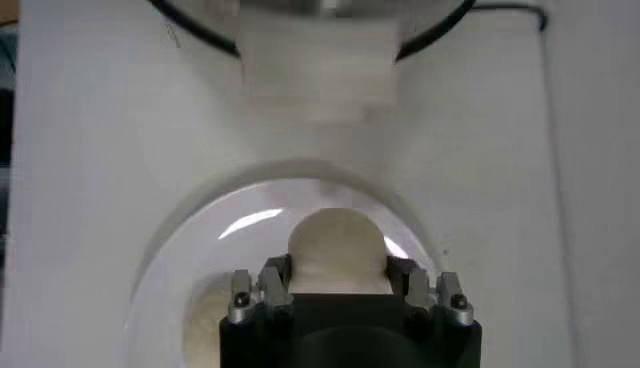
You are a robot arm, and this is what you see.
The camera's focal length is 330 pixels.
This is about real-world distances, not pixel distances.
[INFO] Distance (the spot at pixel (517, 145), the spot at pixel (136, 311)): 50.7 centimetres.
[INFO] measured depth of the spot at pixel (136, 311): 34.5 centimetres.
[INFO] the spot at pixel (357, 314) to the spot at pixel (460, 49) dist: 41.6 centimetres.
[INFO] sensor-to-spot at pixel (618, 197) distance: 33.8 centimetres.
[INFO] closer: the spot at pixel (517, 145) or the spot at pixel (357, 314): The spot at pixel (357, 314).
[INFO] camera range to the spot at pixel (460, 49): 44.1 centimetres.
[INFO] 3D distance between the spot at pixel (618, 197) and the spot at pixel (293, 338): 38.3 centimetres.
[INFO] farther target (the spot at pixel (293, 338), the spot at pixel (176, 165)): The spot at pixel (176, 165).
